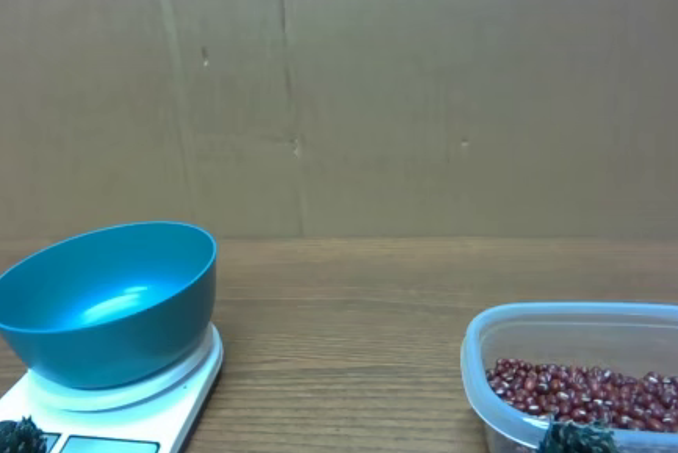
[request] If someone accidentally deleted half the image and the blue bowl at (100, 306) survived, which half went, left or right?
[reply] Right
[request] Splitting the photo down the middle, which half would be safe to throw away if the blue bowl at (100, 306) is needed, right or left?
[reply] Right
